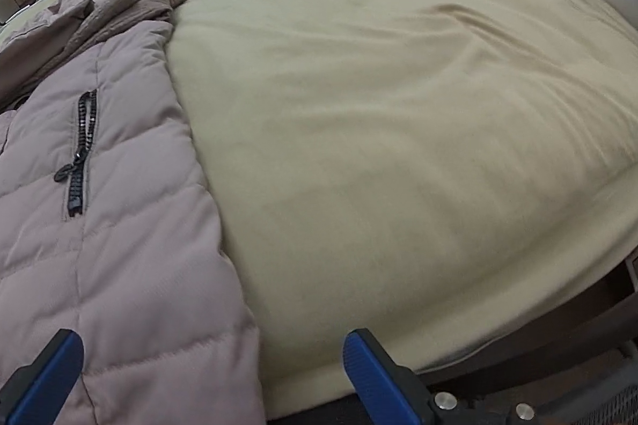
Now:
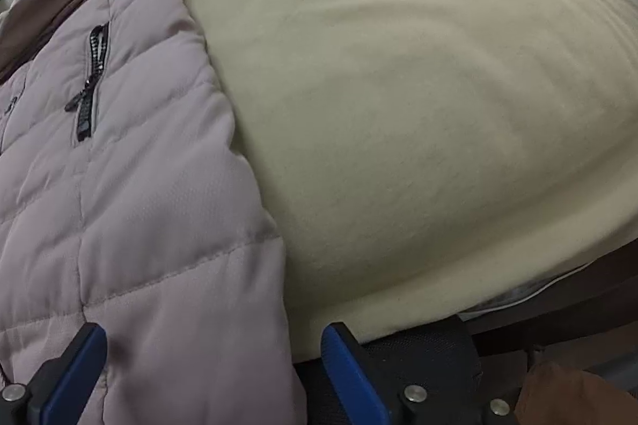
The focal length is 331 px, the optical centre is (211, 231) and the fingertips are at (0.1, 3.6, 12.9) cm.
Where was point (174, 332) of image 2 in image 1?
[170, 401]
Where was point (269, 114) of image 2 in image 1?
[250, 219]
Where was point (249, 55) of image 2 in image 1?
[234, 157]
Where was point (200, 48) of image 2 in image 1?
[189, 142]
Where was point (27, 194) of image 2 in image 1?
[17, 260]
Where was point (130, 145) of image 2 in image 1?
[126, 235]
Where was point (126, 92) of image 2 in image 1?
[119, 177]
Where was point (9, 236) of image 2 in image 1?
out of view
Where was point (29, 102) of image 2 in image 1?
[14, 160]
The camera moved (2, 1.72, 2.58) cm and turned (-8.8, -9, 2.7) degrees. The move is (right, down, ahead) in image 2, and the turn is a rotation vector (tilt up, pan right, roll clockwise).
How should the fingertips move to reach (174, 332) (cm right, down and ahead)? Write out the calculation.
In image 1: (170, 401)
Lens distortion: noticeable, but triangulation still works here
Corrected for the turn = (170, 401) rotated by (8.8, 9, -2.7) degrees = (230, 341)
Disparity in x = 230 − 174 = 56 px
Pixels from centre = 230 − 211 = 19 px
Depth = (focal length × move right − pixels from centre × move ahead) / disparity = (331 × 2 − 19 × 2.58) / 56 = (662 − 49.02) / 56 = 612.98 / 56 = 10.9 cm
Right of the camera ≈ -1.3 cm
Down from the camera ≈ 3.5 cm
From the fingertips = (right, down, depth) − fingertips = (-1.3, 3.5, 10.9) − (0.1, 3.6, 12.9) = (-1.4, -0.1, -2.0) cm
Between the fingers? yes
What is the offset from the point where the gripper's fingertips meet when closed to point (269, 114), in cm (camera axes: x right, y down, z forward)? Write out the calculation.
In image 1: (250, 219)
Lens distortion: too large to triangulate
Depth ≈ 13.5 cm
Right of the camera ≈ 2.5 cm
Down from the camera ≈ -5.1 cm
From the fingertips = (right, down, depth) − fingertips = (2.5, -5.1, 13.5) − (0.1, 3.6, 12.9) = (2.4, -8.7, 0.6) cm
Between the fingers? no
